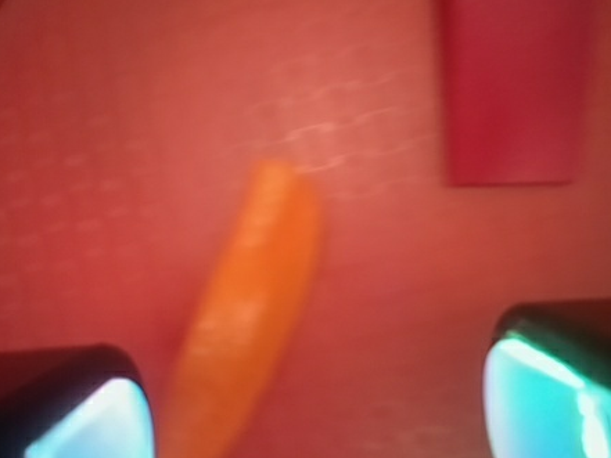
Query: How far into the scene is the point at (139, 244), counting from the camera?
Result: About 0.107 m.
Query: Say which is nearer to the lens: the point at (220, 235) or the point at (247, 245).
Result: The point at (247, 245) is closer.
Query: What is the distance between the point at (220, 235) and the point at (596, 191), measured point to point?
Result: Somewhere around 0.088 m.
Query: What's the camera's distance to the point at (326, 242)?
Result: 0.105 m.
